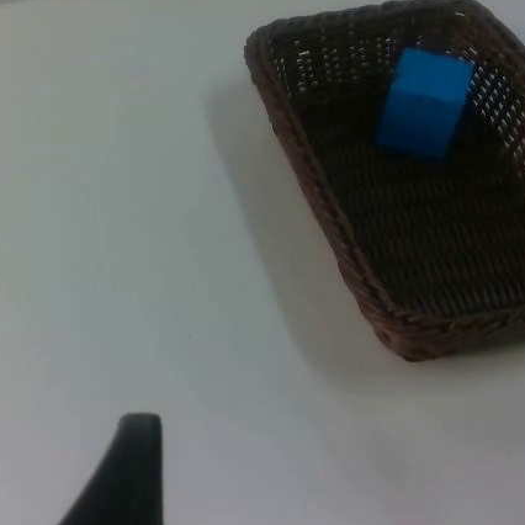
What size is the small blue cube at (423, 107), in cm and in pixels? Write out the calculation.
Actual size ≈ 7.0 cm
Edges: (412, 153), (438, 54)
Size in the image = sqrt((438 - 412)^2 + (153 - 54)^2) = 102 px
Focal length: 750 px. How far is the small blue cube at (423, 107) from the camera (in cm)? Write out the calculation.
Distance from the camera = focal length * actual size / size in the image = 750 * 7.0 / 102 = 51.5 cm
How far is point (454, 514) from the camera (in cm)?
39.4
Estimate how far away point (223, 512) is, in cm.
39.9
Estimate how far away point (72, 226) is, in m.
0.538
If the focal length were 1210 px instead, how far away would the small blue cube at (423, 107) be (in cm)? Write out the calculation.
Distance from the camera = focal length * actual size / size in the image = 1210 * 7.0 / 102 = 83.0 cm
